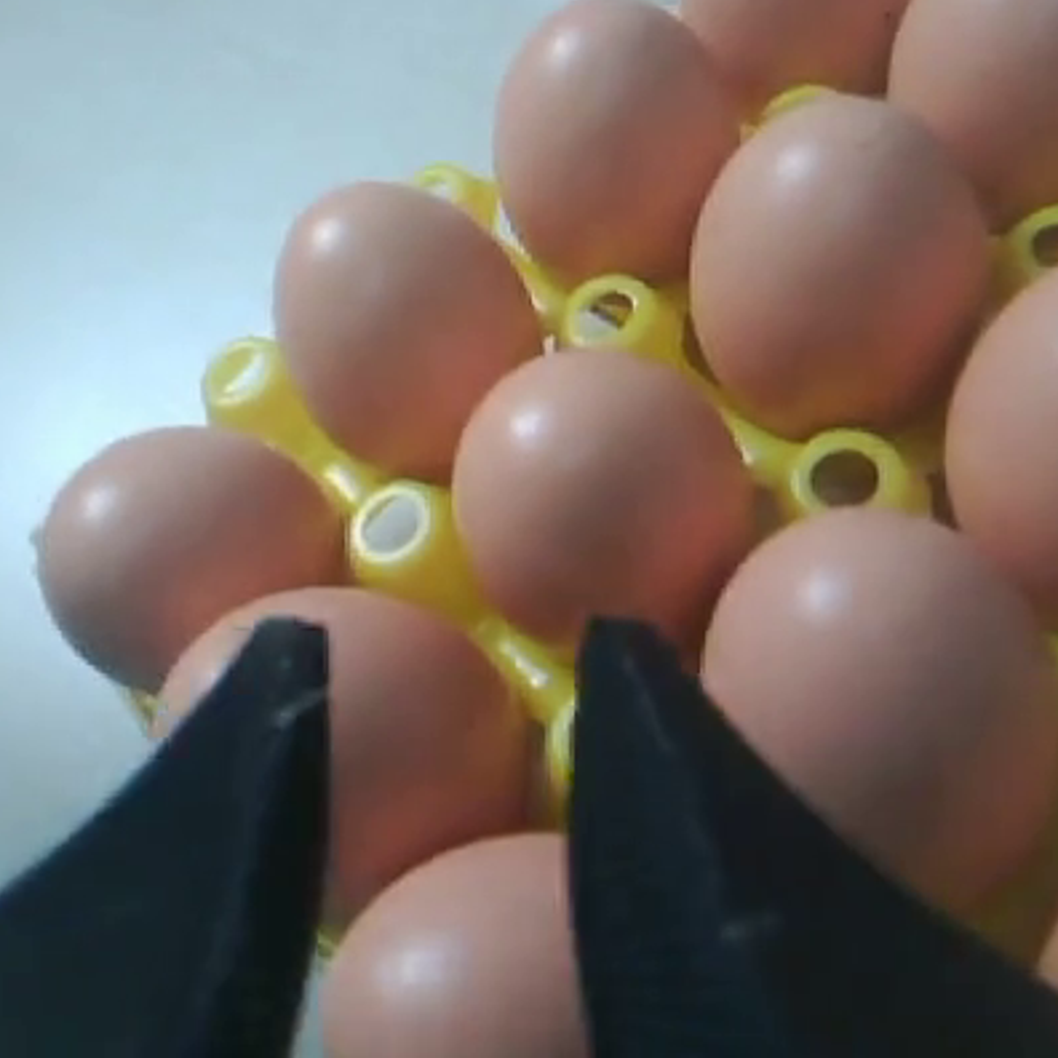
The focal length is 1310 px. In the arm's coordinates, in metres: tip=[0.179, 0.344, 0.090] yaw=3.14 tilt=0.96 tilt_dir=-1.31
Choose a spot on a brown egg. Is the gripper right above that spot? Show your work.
Brown egg: at (618, 121)
Where the gripper would land: (684, 909)
Gap right in the image ≈ 0.010 m, ignoring height (the point only appears left of the landing spot because of the viewpoint)
Gap up in the image ≈ 0.107 m
Image right, in the arm's axes = (cos(yaw), sin(yaw)) = (cos(3.14), sin(3.14)) = (-1.000, 0.002)
Image up, in the arm's axes = (-sin(yaw), cos(yaw)) = (-0.002, -1.000)
Move = gap right · image right + gap up · image up = 0.010 · (-1.000, 0.002) + 0.107 · (-0.002, -1.000) = (-0.010, -0.107) m
Goal = tip + move = (0.179, 0.344) + (-0.010, -0.107) = (0.169, 0.237) m
Distance to move = √((-0.010)² + (-0.107)²) = 0.107 m
Lined up (within 0.02 m)? 0.107 ≥ 0.02, so no
